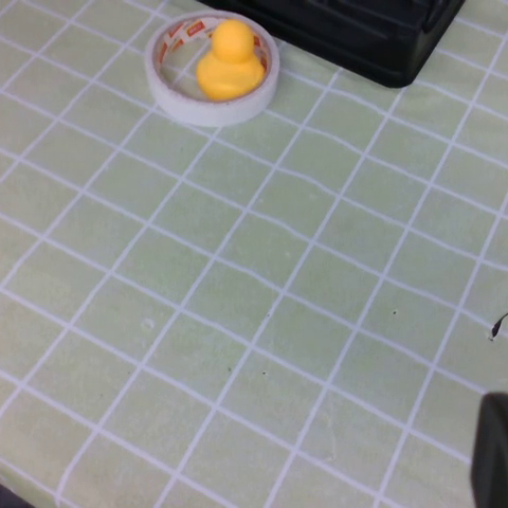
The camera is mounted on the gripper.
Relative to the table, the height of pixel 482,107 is 0.0cm.
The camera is 34.2cm above the table.
